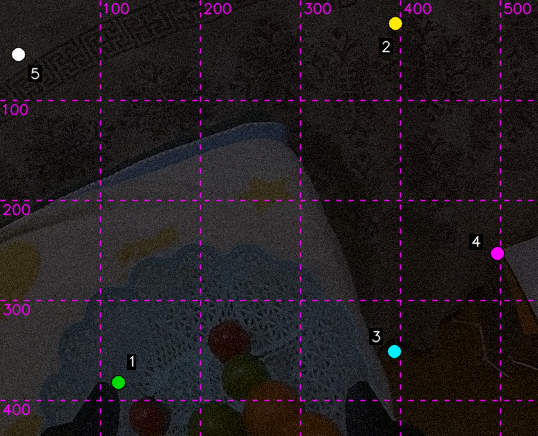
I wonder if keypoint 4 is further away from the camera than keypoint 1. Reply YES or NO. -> YES
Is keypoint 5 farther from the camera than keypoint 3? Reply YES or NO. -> NO
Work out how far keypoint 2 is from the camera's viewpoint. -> Roughly 395 mm
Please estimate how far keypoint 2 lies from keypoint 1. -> Roughly 458 mm
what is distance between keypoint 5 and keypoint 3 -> Roughly 992 mm
